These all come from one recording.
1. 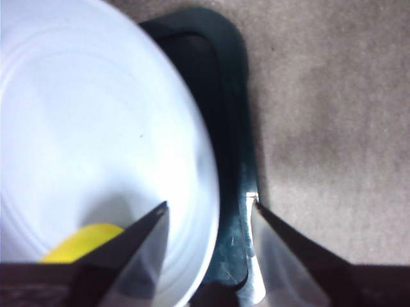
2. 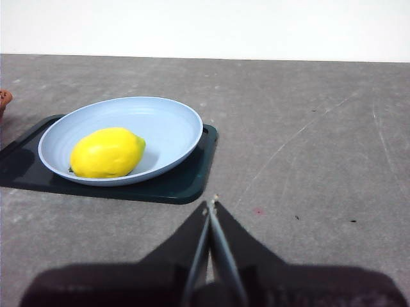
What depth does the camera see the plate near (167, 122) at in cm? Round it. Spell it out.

forty-two centimetres

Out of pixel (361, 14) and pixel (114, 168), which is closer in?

pixel (114, 168)

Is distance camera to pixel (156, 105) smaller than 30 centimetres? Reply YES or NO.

NO

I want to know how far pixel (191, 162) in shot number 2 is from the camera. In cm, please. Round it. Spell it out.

thirty-five centimetres

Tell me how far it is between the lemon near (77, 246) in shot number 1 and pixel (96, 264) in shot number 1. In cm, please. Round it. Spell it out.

eight centimetres

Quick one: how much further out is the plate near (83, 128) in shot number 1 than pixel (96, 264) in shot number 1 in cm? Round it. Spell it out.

ten centimetres

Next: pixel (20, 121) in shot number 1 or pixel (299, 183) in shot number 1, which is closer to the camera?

pixel (299, 183) in shot number 1

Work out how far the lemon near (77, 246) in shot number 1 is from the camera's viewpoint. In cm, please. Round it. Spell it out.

fifteen centimetres

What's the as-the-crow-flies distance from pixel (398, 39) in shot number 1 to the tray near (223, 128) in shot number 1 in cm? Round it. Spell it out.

eight centimetres

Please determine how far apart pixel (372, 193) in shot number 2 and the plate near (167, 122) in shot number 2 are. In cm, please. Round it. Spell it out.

twenty-seven centimetres

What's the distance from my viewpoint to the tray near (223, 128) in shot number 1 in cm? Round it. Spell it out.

fifteen centimetres

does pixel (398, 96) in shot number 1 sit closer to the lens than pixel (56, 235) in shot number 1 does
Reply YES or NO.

YES

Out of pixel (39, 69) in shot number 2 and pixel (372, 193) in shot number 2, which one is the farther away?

pixel (39, 69) in shot number 2

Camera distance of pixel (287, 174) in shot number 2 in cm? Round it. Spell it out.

thirty-four centimetres

